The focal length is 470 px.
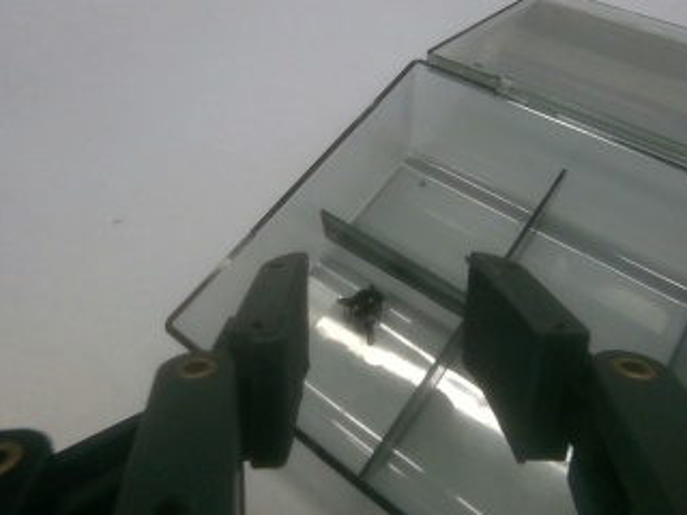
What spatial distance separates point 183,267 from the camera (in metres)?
0.19

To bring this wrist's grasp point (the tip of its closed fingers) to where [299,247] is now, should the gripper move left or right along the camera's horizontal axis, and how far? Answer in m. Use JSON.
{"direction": "left", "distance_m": 0.026}

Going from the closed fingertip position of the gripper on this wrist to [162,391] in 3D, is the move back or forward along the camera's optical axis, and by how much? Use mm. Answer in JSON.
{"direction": "back", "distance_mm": 49}

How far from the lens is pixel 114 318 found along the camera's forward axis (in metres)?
0.18

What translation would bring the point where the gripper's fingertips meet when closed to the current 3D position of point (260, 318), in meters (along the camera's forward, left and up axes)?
(-0.036, 0.023, -0.003)

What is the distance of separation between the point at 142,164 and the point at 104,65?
8.4 centimetres

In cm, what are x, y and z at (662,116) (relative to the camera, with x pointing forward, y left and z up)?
(20.3, -14.0, 6.2)

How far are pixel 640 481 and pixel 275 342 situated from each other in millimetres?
49

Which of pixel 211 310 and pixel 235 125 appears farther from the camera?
pixel 235 125

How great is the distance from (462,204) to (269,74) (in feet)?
0.41

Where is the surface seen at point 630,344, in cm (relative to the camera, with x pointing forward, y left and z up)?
(15.3, -9.5, -2.9)

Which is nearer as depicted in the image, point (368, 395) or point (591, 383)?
point (591, 383)

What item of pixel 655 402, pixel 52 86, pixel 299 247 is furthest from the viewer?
pixel 52 86

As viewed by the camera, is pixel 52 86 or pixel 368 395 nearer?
pixel 368 395

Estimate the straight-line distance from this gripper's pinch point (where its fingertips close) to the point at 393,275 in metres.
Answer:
0.06

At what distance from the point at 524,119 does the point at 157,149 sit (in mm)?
164

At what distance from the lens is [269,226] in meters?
0.15

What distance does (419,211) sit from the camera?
0.19m

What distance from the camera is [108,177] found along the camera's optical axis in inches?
8.60

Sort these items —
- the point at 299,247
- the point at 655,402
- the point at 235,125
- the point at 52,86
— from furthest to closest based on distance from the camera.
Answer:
the point at 52,86 → the point at 235,125 → the point at 299,247 → the point at 655,402

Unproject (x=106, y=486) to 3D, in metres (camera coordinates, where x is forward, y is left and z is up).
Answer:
(0.060, 0.031, -0.030)

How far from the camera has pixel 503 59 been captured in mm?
225

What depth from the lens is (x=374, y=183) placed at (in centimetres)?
18.8

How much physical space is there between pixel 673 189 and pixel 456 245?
72 millimetres

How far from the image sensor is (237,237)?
0.638 ft

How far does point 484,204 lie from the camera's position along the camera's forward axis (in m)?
0.18

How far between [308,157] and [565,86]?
0.408 feet
